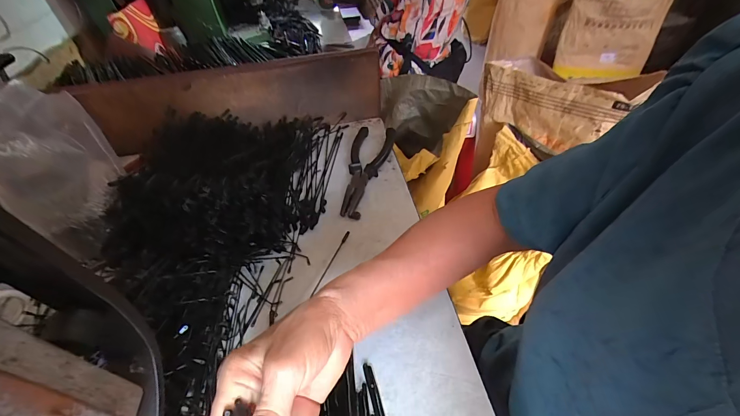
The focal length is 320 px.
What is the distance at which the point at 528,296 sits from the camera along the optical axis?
871 millimetres

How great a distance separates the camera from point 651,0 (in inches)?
49.69

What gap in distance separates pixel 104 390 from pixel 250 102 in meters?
0.455

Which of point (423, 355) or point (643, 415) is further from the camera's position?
point (423, 355)

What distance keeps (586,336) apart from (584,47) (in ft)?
5.255

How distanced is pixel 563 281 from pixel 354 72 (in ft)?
1.356

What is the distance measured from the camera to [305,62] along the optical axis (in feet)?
1.566

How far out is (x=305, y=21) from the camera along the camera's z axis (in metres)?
0.901

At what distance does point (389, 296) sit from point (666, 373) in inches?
6.38

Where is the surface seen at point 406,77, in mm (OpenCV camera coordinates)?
(79, -285, 699)

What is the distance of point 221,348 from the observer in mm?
301

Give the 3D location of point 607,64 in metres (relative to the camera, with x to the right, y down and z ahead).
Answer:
(1.024, -0.618, 1.382)

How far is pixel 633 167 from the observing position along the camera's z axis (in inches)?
7.75

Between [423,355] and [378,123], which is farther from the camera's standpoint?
[378,123]

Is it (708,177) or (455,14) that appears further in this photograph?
(455,14)

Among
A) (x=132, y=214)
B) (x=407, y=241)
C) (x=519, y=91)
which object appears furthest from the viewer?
(x=519, y=91)

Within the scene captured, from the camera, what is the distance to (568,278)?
21.9 cm

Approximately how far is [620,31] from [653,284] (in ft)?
5.295

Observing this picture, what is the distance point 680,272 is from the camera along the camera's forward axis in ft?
0.527

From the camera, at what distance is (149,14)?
725mm

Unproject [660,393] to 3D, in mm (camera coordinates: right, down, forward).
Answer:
(146, 93, 161)

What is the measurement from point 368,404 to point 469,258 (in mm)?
151

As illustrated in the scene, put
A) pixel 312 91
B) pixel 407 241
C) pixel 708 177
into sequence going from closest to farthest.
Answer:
pixel 708 177
pixel 407 241
pixel 312 91
